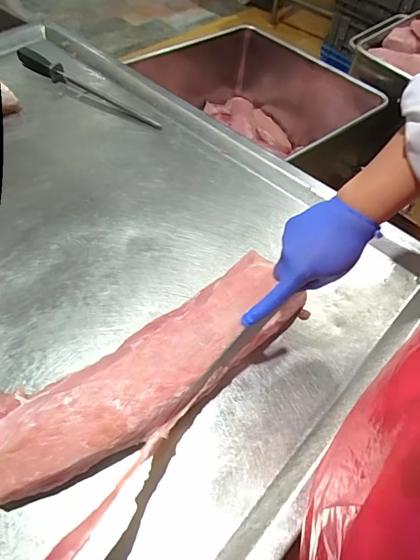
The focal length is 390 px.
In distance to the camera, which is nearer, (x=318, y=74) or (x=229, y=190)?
(x=229, y=190)

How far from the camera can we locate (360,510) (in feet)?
0.83

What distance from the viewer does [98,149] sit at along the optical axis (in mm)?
757

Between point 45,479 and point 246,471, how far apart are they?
8.74 inches

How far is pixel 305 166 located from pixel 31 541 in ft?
4.87

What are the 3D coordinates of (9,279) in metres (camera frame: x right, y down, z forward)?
(-0.306, -0.001, 0.599)

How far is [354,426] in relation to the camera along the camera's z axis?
0.33 m

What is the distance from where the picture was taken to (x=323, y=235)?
1.407 ft

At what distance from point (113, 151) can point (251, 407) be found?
0.54m

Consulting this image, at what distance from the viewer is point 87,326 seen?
0.56 m

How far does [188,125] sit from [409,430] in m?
0.71

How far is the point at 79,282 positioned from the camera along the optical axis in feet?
1.97

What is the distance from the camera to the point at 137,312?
0.57m

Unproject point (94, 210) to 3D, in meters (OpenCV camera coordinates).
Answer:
(-0.198, -0.119, 0.674)

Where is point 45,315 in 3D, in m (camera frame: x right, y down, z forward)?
(-0.237, 0.051, 0.564)

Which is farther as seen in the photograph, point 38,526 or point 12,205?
point 12,205

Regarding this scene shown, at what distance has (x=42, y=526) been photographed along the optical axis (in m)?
0.42

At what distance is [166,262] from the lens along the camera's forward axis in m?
0.63

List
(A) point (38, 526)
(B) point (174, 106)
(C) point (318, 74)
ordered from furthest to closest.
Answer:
(C) point (318, 74) → (B) point (174, 106) → (A) point (38, 526)

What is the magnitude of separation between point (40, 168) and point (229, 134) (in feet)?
1.19

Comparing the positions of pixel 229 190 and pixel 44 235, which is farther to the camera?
pixel 229 190

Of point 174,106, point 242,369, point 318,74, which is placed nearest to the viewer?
point 242,369

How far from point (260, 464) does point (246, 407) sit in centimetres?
6.7
